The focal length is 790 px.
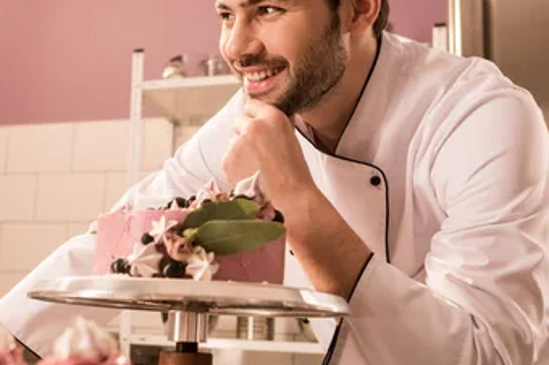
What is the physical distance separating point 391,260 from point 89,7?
2529mm

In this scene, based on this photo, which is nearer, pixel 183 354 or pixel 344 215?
pixel 183 354

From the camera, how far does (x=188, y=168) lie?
165 cm

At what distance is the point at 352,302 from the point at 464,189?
30 centimetres

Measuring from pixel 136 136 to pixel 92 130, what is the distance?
22.5 inches

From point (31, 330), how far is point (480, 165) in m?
0.77

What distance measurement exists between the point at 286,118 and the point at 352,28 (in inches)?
12.8

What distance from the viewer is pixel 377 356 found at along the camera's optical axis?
1075 millimetres

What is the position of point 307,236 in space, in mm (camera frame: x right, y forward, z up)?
(46, 1113, -77)

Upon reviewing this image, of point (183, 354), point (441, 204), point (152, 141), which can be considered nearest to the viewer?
point (183, 354)

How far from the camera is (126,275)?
94 centimetres

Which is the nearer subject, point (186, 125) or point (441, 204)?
point (441, 204)

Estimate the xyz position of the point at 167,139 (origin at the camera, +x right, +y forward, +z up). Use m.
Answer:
(-0.44, 3.22, 0.18)

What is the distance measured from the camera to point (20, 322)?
4.19ft

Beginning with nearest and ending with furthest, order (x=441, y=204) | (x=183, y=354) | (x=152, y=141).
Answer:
(x=183, y=354), (x=441, y=204), (x=152, y=141)

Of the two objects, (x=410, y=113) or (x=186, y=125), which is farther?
(x=186, y=125)

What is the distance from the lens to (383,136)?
4.69 ft

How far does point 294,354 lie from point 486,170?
1.74 m

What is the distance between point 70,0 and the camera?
3.57 m

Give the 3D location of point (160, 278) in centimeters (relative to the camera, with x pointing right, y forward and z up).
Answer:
(-13, 90, -11)

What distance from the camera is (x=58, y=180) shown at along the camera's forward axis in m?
3.35

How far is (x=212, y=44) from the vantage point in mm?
3278

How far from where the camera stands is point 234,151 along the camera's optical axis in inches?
49.4
